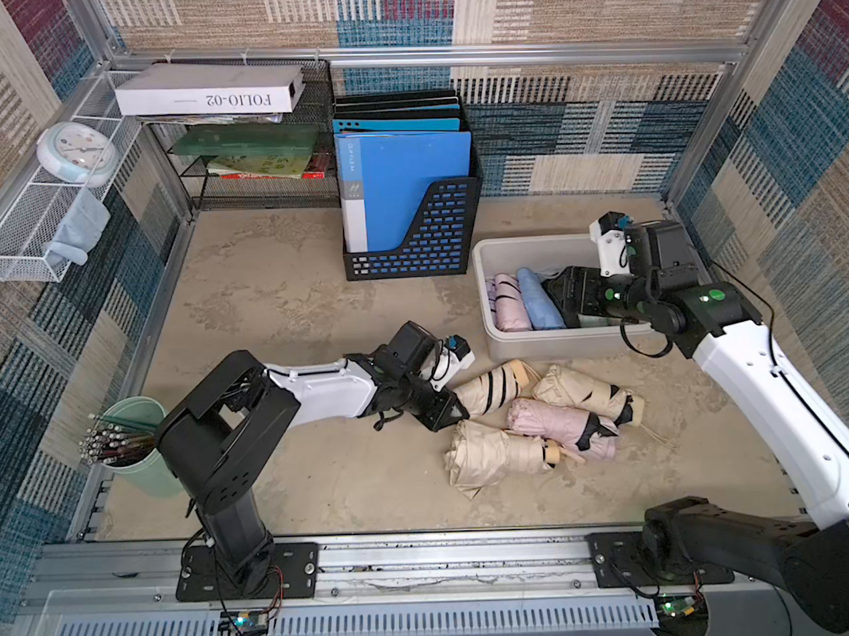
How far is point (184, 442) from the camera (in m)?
0.483
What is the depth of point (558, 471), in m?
0.837
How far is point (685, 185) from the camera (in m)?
1.218
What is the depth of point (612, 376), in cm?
94.3
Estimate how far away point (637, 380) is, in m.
0.936
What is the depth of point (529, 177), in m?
1.234
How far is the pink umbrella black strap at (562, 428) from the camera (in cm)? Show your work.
Actual size ≈ 18.5 cm
Edges: (506, 416), (618, 441)
Size in the image = √((618 - 506)² + (441 - 416)²) = 115 px
Focal length ≈ 510 px
Distance from the camera = focal length × actual size / size in the image = 510 × 18.5 / 115 = 82.0 cm
